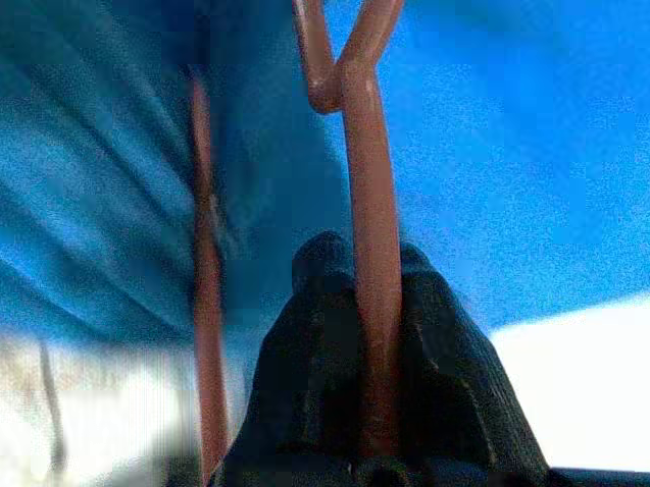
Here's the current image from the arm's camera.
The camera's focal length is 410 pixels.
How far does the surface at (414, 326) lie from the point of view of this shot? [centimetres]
6.2 cm.
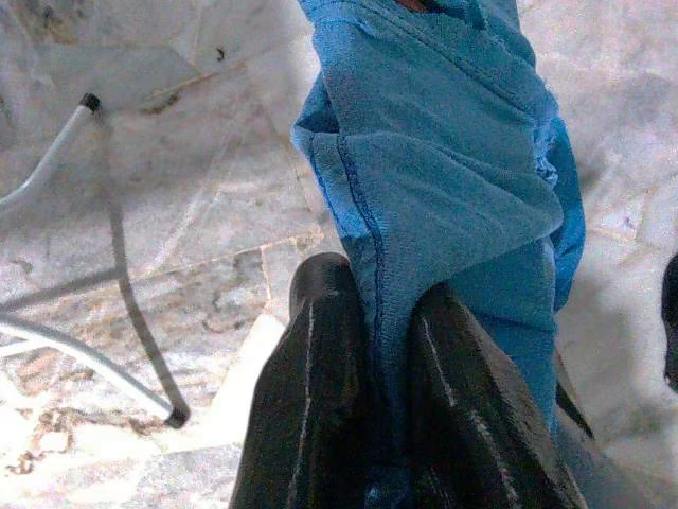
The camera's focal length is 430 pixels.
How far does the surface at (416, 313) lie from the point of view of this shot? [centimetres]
6.8 cm.
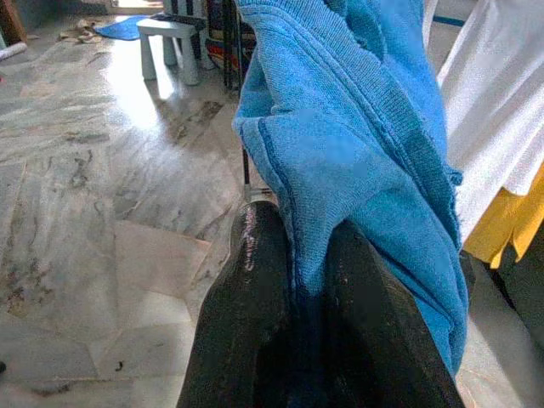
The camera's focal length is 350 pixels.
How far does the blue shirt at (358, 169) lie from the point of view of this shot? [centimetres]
8.3 cm.
